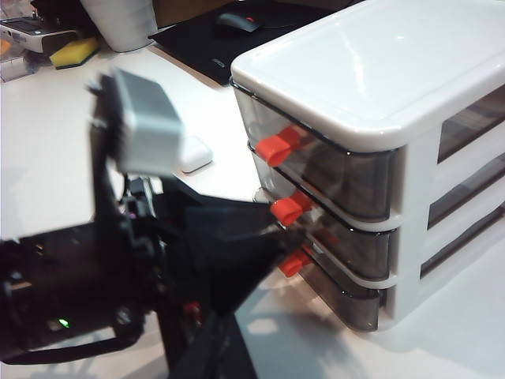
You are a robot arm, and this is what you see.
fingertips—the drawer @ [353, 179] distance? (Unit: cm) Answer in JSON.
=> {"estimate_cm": 9.8}
